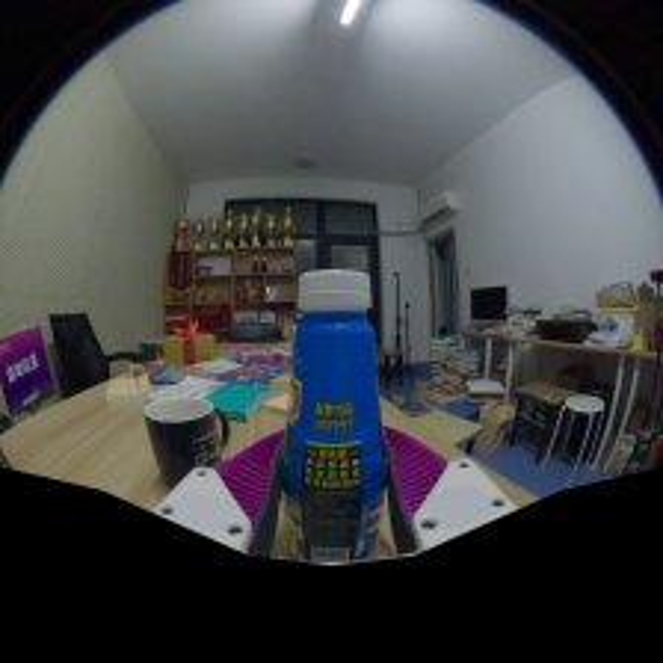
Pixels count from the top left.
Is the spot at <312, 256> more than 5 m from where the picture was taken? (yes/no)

No.

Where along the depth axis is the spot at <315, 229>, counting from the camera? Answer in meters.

~3.55 m.

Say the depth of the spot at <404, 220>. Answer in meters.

~3.83 m.

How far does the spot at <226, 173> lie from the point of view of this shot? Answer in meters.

~3.02 m.

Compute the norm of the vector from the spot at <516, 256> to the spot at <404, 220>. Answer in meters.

~2.22 m.

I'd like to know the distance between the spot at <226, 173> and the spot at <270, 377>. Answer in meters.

~3.63 m.

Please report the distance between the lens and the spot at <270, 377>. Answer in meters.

~0.70 m.

